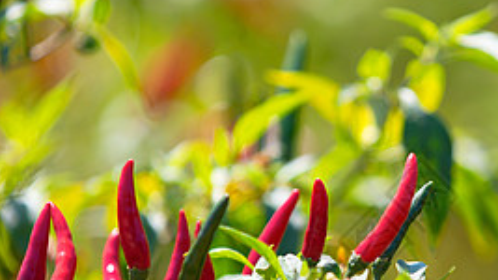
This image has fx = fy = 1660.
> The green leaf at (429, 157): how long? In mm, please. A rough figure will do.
Approximately 64 mm.
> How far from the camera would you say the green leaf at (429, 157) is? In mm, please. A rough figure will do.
Approximately 711 mm.
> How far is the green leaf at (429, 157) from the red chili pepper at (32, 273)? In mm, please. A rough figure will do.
Approximately 188 mm.
